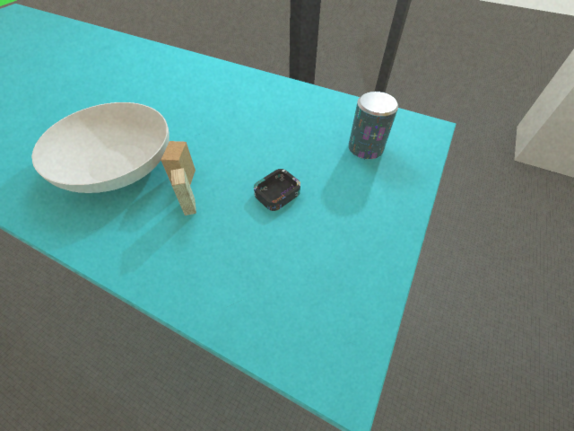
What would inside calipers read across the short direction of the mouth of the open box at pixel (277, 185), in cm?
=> 4.9 cm
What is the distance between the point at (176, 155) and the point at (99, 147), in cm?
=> 23.0 cm
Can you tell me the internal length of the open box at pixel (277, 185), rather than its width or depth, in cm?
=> 6.2 cm
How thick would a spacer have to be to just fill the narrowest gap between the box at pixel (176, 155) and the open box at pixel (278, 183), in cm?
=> 12.4 cm
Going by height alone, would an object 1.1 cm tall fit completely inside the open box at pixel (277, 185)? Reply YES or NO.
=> YES
